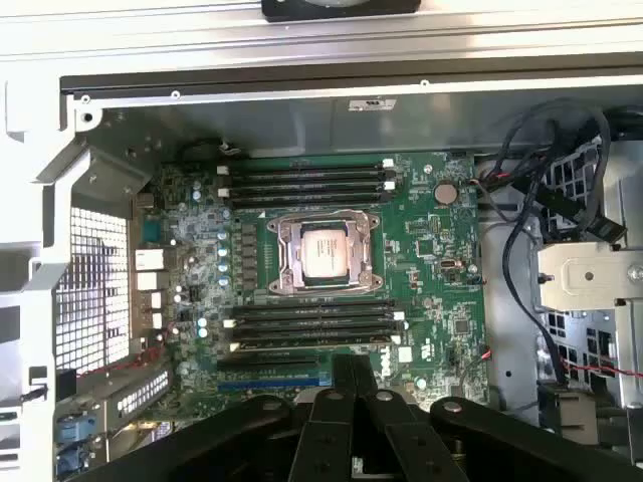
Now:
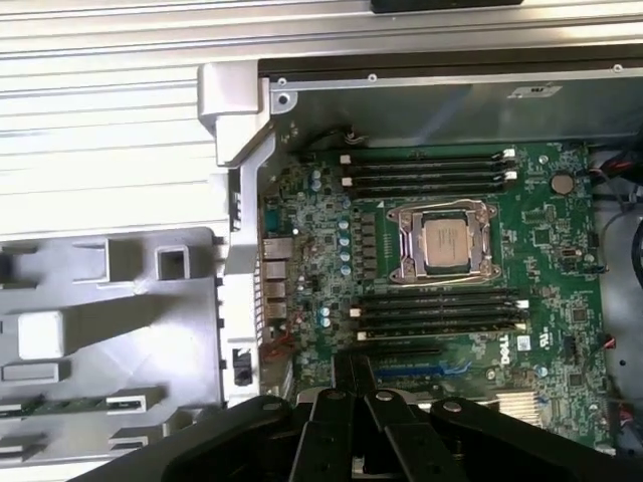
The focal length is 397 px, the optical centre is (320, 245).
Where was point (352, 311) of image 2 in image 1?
[225, 322]
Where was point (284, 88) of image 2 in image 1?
[89, 106]
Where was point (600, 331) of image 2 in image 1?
[482, 343]
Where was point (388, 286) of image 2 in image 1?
[268, 297]
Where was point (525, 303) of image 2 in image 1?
[401, 315]
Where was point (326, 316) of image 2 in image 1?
[203, 327]
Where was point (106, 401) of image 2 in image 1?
out of view
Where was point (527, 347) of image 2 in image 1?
[409, 359]
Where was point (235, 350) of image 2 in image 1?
[32, 368]
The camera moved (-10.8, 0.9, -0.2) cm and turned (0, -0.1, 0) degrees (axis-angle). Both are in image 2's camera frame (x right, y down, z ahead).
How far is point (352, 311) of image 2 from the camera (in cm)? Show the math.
Match in image 1: (225, 322)
Lens distortion: small
With the camera's turn undone = (225, 322) rotated by (0, 0.1, 0) degrees = (226, 322)
Shift in x = 226 − 352 = -126 px
Pixels from centre = 226 − 320 = -94 px
Depth = (focal length × move right − pixels from centre × move ahead) ÷ shift = (397 × (-10.8) − (-94) × (-0.2)) ÷ (-126) = (-4287.6 − 18.8) ÷ (-126) = -4306.4 ÷ (-126) = 34.2 cm
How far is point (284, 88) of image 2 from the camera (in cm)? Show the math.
Match in image 1: (89, 106)
Lens distortion: small
With the camera's turn undone = (89, 106) rotated by (0, 0.1, 0) degrees = (90, 106)
Shift in x = 90 − 284 = -194 px
Pixels from centre = 90 − 320 = -230 px
Depth = (focal length × move right − pixels from centre × move ahead) ÷ shift = (397 × (-10.8) − (-230) × (-0.2)) ÷ (-194) = (-4287.6 − 46) ÷ (-194) = -4333.6 ÷ (-194) = 22.3 cm
